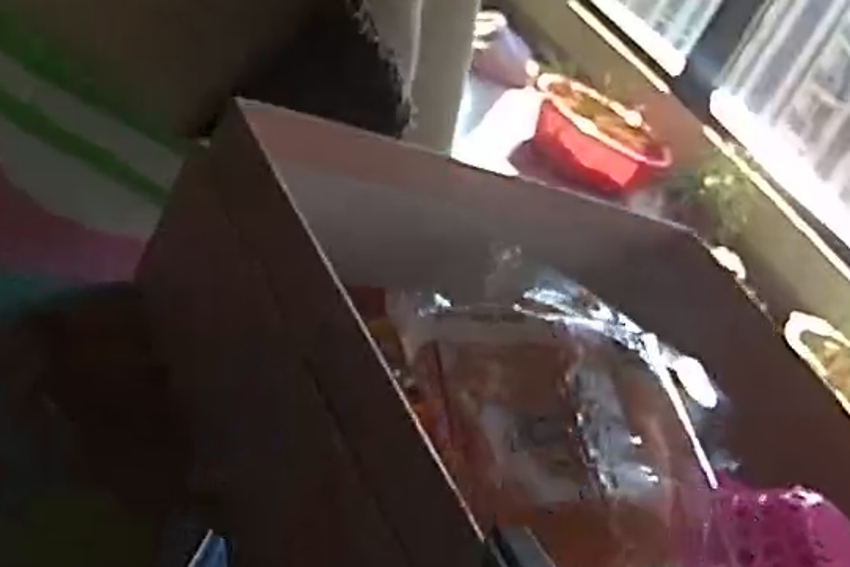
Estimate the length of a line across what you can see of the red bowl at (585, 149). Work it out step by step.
Physical span: about 28.7 cm
Opposite edges: (541, 110), (658, 173)
Span in pixels = sqrt((658 - 541)^2 + (173 - 110)^2) = 133 px
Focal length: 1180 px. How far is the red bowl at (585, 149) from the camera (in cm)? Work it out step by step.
Distance = focal length * physical span / span in pixels = 1180 * 28.7 / 133 = 254.6 cm
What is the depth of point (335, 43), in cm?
44.7
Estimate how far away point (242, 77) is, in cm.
46.2
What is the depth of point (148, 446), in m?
0.29
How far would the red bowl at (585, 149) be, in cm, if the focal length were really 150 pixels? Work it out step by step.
Distance = focal length * physical span / span in pixels = 150 * 28.7 / 133 = 32.4 cm
